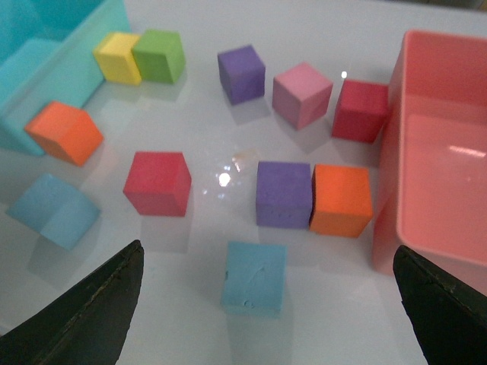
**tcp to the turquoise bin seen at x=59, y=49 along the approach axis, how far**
Roughly 34 centimetres.

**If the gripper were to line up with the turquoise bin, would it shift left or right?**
left

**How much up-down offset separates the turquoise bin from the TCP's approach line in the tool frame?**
3 centimetres up in the wrist view.

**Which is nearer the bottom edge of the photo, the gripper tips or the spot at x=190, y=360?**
The spot at x=190, y=360 is closer to the bottom edge than the gripper tips.

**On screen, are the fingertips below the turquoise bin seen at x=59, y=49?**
Yes.

